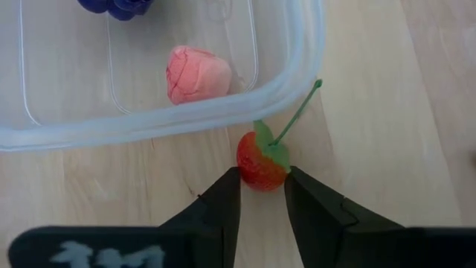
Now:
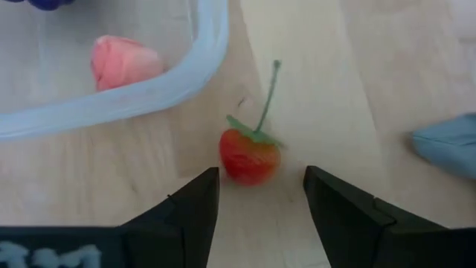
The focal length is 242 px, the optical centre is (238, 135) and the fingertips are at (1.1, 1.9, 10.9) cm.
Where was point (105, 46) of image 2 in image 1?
[182, 55]
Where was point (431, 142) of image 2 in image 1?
out of view
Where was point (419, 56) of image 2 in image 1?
out of view
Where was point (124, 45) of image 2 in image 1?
[199, 55]
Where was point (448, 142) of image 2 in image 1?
out of view
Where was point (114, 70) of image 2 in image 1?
[189, 78]
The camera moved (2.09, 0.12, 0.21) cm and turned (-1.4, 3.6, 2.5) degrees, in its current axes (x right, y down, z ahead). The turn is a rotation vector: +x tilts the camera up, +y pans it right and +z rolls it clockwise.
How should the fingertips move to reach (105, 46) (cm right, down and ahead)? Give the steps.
Same point in image 1: (182, 55)
Lens distortion: small
With the camera's turn undone = (182, 55) rotated by (1.4, -3.6, -2.5) degrees = (161, 50)
Shift in x = 161 − 105 = 56 px
Pixels from centre = 161 − 238 = -77 px
Depth = (focal length × move right − pixels from centre × move ahead) / shift = (242 × 2.09 − (-77) × 0.21) / 56 = (505.78 − (-16.17)) / 56 = 521.95 / 56 = 9.3 cm
Right of the camera = (x − centre x) × depth / focal length = (105 − 238) × 9.3 / 242 = -5.1 cm
Down from the camera = (y − centre y) × depth / focal length = (46 − 135) × 9.3 / 242 = -3.4 cm
From the fingertips = (right, down, depth) − fingertips = (-5.1, -3.4, 9.3) − (1.1, 1.9, 10.9) = (-6.2, -5.3, -1.6) cm
Is that point where the fingertips would close? no
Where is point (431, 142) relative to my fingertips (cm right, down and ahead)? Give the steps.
Same point in image 1: out of view, so can't triangulate
Estimated depth ≈ 9.8 cm
Right of the camera = (x − centre x) × depth / focal length = (431 − 238) × 9.8 / 242 = 7.8 cm
Down from the camera = (y − centre y) × depth / focal length = (142 − 135) × 9.8 / 242 = 0.3 cm
From the fingertips = (right, down, depth) − fingertips = (7.8, 0.3, 9.8) − (1.1, 1.9, 10.9) = (6.7, -1.6, -1.1) cm
Is that point where the fingertips would close? no
